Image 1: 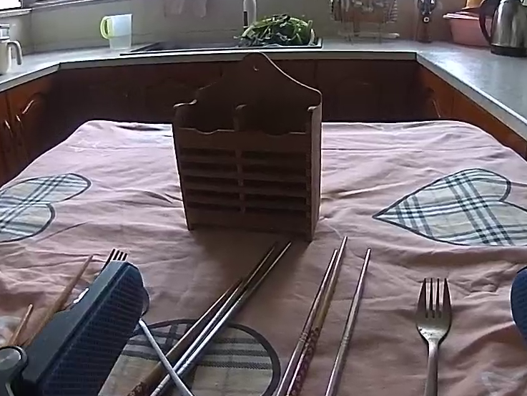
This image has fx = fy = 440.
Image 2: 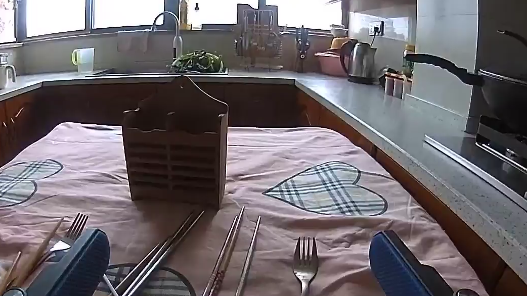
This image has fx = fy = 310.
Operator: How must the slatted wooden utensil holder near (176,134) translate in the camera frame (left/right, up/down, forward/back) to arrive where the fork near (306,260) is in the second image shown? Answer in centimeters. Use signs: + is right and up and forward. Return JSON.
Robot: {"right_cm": 16.1, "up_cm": -14.4, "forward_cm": -9.2}
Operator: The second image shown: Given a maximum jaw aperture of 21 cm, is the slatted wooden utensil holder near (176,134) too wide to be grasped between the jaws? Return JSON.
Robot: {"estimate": false}
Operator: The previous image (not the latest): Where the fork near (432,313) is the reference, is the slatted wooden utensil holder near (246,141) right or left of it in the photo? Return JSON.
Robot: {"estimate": "left"}
